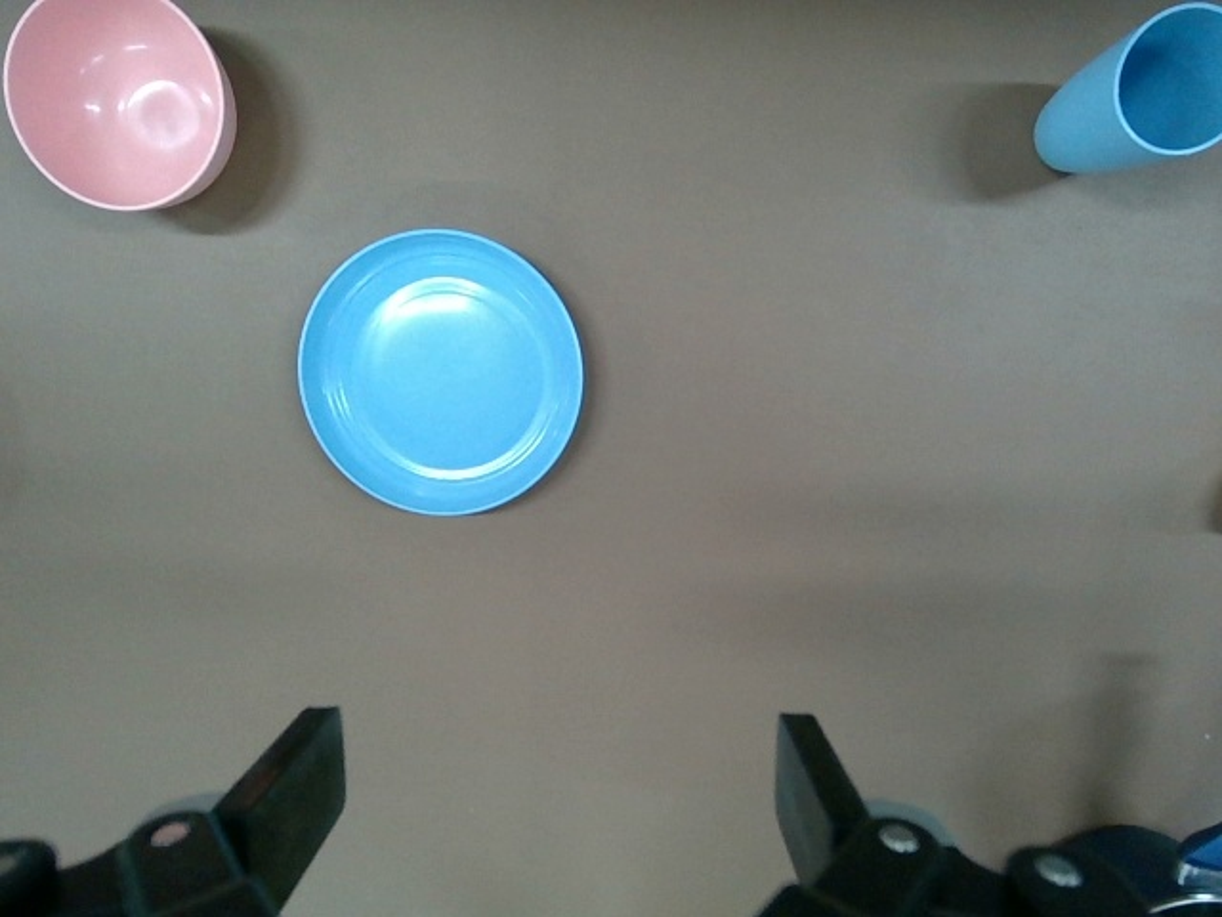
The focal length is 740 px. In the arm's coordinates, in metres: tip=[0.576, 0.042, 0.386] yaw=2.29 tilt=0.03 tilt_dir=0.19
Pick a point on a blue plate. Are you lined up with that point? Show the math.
Blue plate: at (440, 358)
Where the gripper would land: (604, 467)
Error right in the picture ≈ -0.117 m
Error up in the picture ≈ 0.082 m
Picture right, in the arm's axes = (cos(yaw), sin(yaw)) = (cos(2.29), sin(2.29)) = (-0.659, 0.752)
Picture up, in the arm's axes = (-sin(yaw), cos(yaw)) = (-0.752, -0.659)
Move = error right * picture right + error up * picture up = -0.117 * (-0.659, 0.752) + 0.082 * (-0.752, -0.659) = (0.015, -0.142) m
Target = tip + move = (0.576, 0.042) + (0.015, -0.142) = (0.591, -0.100) m
Length of the move = sqrt(0.015^2 + (-0.142)^2) = 0.143 m
Lined up (within 0.02 m)? 0.143 >= 0.02, so no
